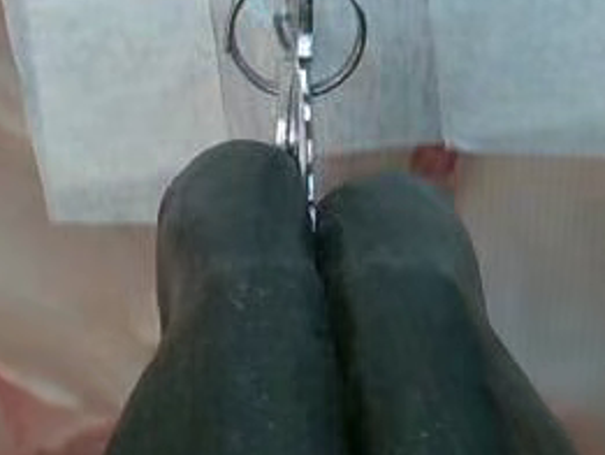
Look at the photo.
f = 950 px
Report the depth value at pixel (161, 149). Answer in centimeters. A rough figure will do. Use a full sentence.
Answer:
The estimated depth of pixel (161, 149) from the camera is 15 cm.
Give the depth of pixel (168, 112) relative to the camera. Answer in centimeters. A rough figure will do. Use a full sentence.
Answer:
The camera is separated from pixel (168, 112) by 15 cm.
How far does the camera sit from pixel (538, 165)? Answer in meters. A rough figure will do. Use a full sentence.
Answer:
The camera sees pixel (538, 165) at a depth of 0.14 m.
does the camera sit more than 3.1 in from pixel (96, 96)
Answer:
Yes
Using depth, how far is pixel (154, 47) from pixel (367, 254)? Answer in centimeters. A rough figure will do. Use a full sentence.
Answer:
Measured in 3D, the distance from pixel (154, 47) to pixel (367, 254) is 8 cm.
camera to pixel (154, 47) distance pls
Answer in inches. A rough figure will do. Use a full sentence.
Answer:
Pixel (154, 47) lies at roughly 6 in from the camera.
